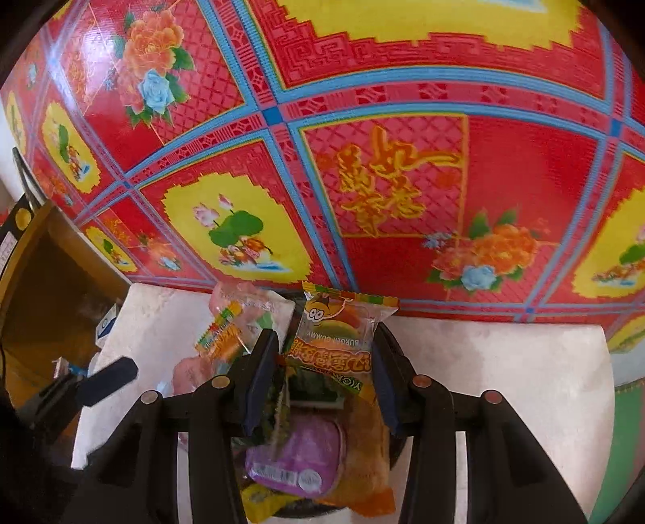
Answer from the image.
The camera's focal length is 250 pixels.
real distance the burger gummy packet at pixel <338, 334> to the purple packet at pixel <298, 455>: 7 cm
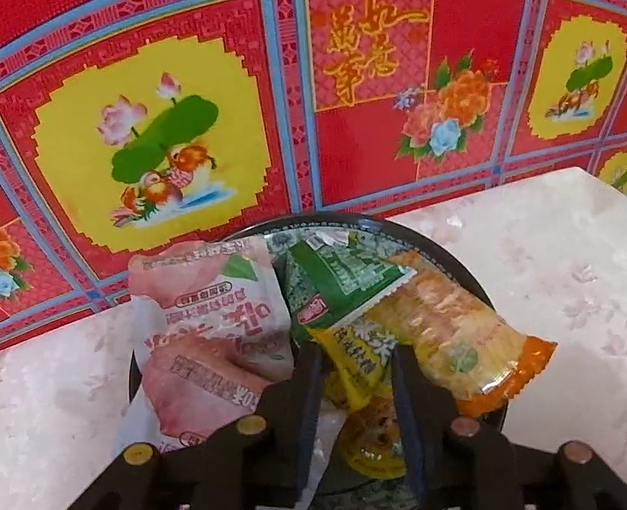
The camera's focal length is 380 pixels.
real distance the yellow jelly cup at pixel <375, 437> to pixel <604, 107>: 32 cm
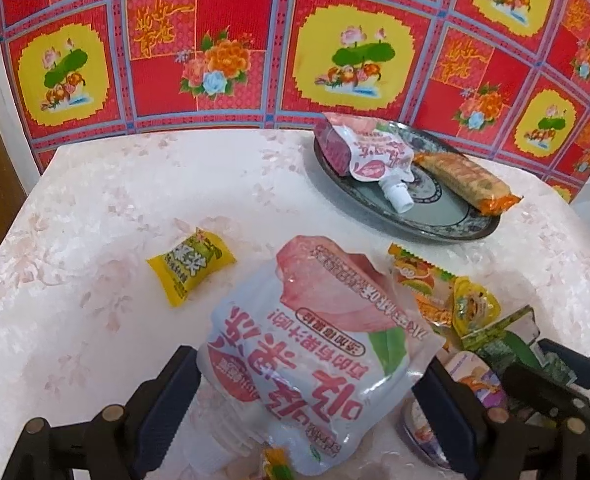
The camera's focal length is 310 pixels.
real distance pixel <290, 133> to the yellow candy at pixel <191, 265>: 19 cm
